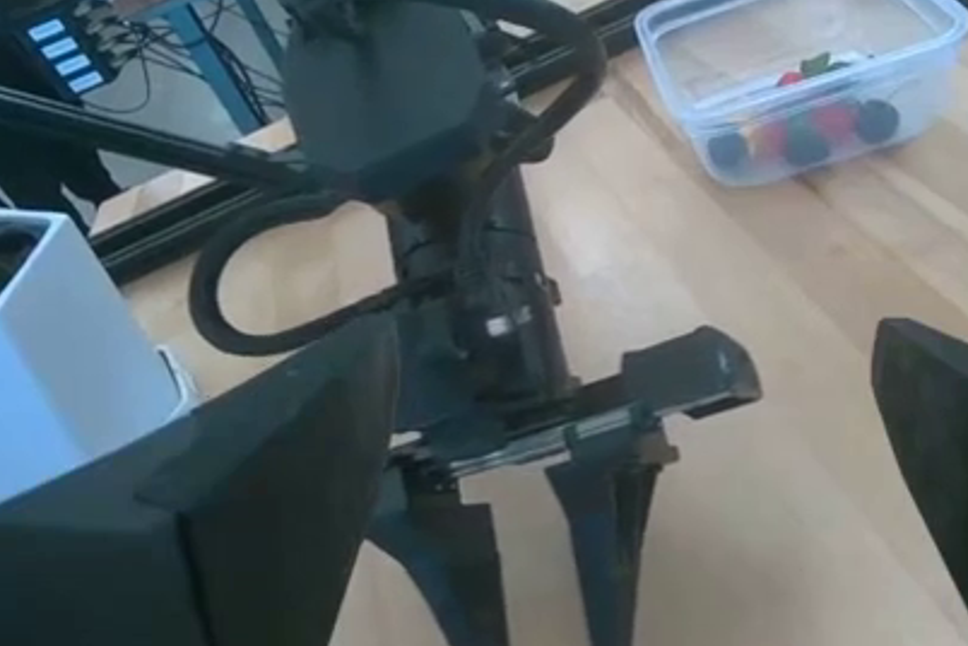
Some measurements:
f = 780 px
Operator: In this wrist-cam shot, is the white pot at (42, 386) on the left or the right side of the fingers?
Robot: Left.
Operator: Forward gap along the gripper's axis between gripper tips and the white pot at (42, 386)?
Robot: 21.7 cm.
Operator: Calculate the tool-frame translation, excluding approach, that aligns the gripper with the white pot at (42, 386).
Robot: Left 26.2 cm, down 14.1 cm.
